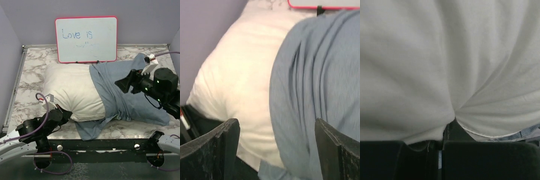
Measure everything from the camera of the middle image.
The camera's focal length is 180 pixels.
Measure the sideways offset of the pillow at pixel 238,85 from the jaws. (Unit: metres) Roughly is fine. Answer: I'd say 0.08 m left.
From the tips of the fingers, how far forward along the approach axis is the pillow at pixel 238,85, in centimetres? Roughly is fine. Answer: 16 cm along the approach axis.
